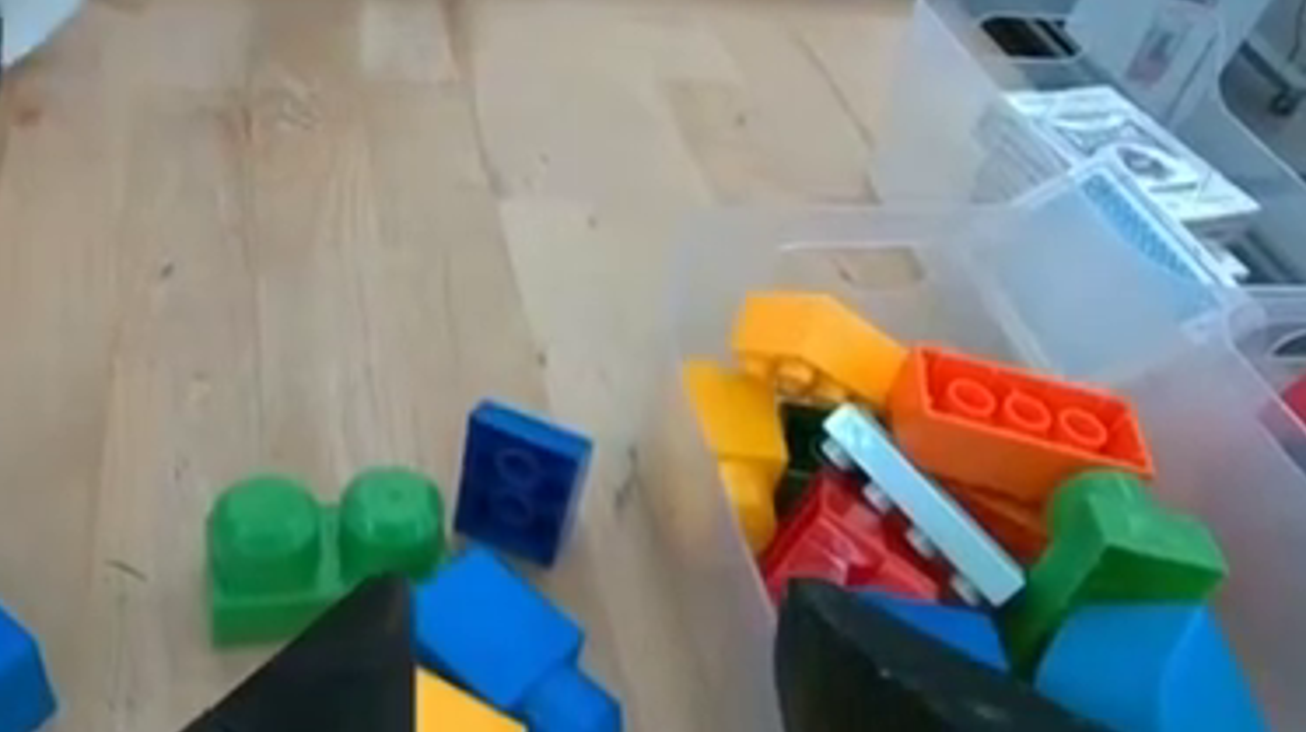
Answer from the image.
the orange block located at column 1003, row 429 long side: 66 mm
